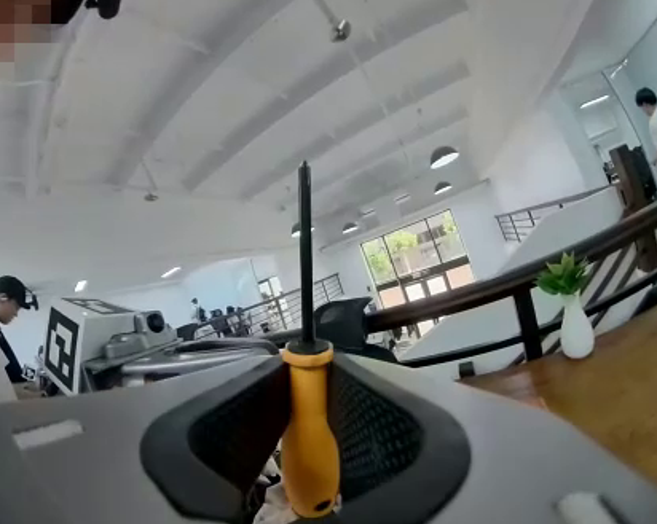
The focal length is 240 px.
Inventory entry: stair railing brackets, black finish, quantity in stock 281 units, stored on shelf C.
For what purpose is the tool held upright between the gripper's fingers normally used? It is normally used for tightening or loosening screws.
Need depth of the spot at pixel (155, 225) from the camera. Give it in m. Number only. 4.06
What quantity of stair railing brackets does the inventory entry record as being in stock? The inventory entry records 281 units in stock.
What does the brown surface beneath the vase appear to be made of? Wood
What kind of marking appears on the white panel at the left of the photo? A black-and-white square fiducial marker
